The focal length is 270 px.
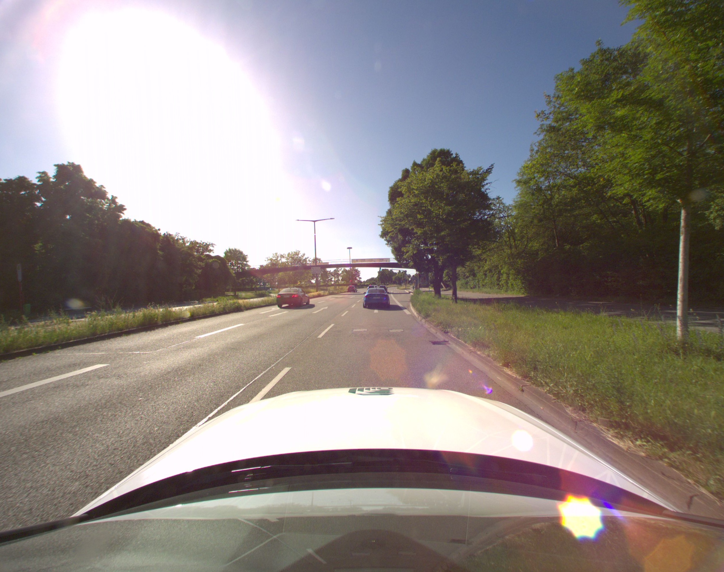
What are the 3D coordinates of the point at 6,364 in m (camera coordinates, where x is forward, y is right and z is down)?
(5.85, -7.79, 1.71)

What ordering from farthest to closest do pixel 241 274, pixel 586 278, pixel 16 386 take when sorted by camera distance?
pixel 241 274 → pixel 586 278 → pixel 16 386

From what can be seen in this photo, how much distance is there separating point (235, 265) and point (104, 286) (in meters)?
42.7

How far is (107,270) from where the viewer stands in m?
27.3

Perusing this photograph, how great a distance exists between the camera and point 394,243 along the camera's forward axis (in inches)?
992

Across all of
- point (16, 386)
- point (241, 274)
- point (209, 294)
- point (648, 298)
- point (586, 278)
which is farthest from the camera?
point (241, 274)

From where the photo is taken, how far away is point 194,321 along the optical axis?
13.0m

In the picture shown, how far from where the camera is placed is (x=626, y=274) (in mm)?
13586

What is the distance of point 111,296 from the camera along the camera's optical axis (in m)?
29.0

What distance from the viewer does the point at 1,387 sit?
4.41m

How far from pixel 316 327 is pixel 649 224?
1792 cm

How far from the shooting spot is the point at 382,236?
23815mm

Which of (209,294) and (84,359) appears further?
(209,294)

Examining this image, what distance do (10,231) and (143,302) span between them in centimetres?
1248

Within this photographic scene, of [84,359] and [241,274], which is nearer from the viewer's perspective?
[84,359]

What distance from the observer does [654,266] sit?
12.6 metres

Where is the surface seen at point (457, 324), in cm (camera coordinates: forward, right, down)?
(876, 291, 129)

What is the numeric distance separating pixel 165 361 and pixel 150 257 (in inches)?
1296

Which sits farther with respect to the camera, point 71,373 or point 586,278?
point 586,278

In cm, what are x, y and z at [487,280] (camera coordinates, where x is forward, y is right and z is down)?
(3123, 1390, -43)

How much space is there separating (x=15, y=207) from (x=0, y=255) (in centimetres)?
749

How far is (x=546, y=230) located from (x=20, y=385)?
3029cm

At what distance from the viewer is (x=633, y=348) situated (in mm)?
4642
